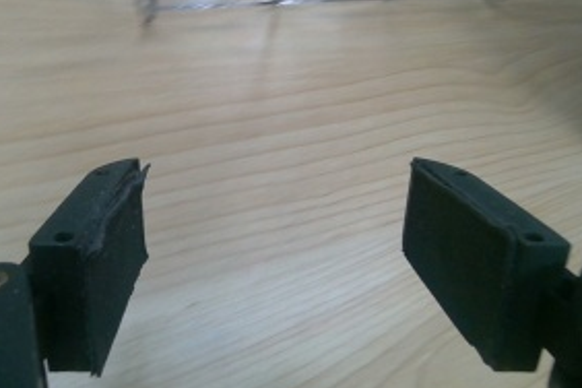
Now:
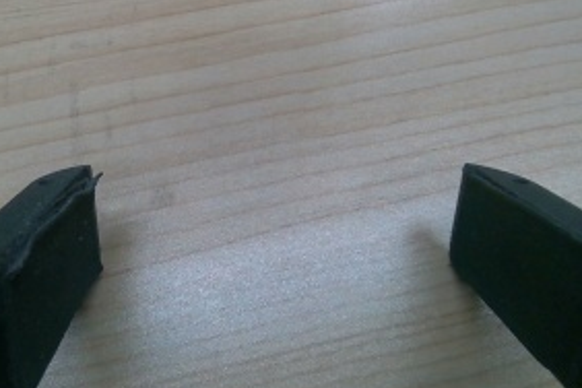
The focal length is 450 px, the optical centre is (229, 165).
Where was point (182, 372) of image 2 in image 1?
out of view
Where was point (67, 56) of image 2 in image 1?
out of view
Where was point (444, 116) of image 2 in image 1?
[164, 231]
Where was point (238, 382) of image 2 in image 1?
out of view
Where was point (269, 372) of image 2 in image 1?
out of view
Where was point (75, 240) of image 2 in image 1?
on the gripper
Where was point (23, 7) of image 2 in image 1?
out of view
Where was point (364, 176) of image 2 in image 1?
hidden
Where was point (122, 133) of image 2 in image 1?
out of view
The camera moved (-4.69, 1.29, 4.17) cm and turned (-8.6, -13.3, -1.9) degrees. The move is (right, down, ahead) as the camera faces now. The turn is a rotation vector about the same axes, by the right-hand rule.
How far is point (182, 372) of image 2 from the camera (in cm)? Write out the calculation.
Same point in image 1: out of view, so can't triangulate
Estimated depth ≈ 9.9 cm
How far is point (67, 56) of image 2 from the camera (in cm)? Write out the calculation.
Same point in image 1: out of view, so can't triangulate
Estimated depth ≈ 13.7 cm
